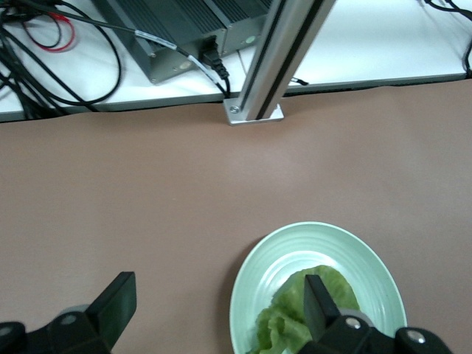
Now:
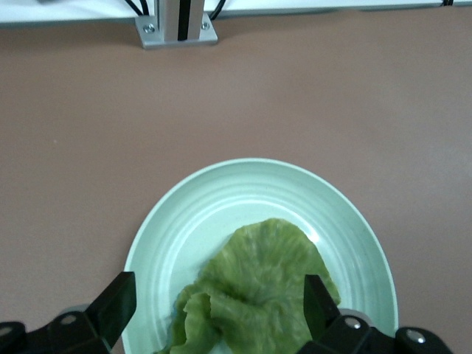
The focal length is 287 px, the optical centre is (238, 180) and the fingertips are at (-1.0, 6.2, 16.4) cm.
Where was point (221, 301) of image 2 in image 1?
[291, 322]
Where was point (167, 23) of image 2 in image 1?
[252, 108]
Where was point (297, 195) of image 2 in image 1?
[339, 248]
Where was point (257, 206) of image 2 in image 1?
[312, 256]
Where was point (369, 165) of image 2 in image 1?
[391, 223]
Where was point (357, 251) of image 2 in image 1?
[380, 292]
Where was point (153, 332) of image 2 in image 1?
[244, 338]
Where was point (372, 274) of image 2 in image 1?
[391, 311]
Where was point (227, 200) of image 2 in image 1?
[292, 250]
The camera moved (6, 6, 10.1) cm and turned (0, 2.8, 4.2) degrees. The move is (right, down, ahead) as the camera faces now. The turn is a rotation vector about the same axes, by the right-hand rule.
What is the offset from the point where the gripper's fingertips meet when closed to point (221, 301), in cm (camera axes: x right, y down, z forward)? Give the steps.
Match in image 1: (291, 322)
Lens distortion: small
Corrected for the turn = (291, 322) rotated by (0, -2.8, -4.2) degrees = (287, 317)
Parallax in x = 287 − 221 = 66 px
Pixels from centre = 287 − 238 = 49 px
Depth = (focal length × move right − pixels from centre × move ahead) ÷ parallax = (287 × 6 − 49 × 10.1) ÷ 66 = (1722 − 494.9) ÷ 66 = 1227.1 ÷ 66 = 18.6 cm
Right of the camera = (x − centre x) × depth ÷ focal length = (221 − 238) × 18.6 ÷ 287 = -1.1 cm
Down from the camera = (y − centre y) × depth ÷ focal length = (301 − 180) × 18.6 ÷ 287 = 7.8 cm
Offset = (right, down, depth) − fingertips = (-1.1, 7.8, 18.6) − (-1.0, 6.2, 16.4) = (-0.1, 1.6, 2.2) cm
Between the fingers? no
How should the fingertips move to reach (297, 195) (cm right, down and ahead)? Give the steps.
Match in image 1: (339, 248)
Lens distortion: small
Corrected for the turn = (339, 248) rotated by (0, -2.8, -4.2) degrees = (328, 240)
Parallax in y = 240 − 195 = 45 px
Pixels from centre = 240 − 180 = 60 px
Depth = (focal length × move down − pixels from centre × move ahead) ÷ parallax = (287 × 6 − 60 × 10.1) ÷ 45 = (1722 − 606) ÷ 45 = 1116 ÷ 45 = 24.8 cm
Right of the camera = (x − centre x) × depth ÷ focal length = (297 − 238) × 24.8 ÷ 287 = 5.1 cm
Down from the camera = (y − centre y) × depth ÷ focal length = (195 − 180) × 24.8 ÷ 287 = 1.3 cm
Offset = (right, down, depth) − fingertips = (5.1, 1.3, 24.8) − (-1.0, 6.2, 16.4) = (6.1, -4.9, 8.4) cm
Between the fingers? no
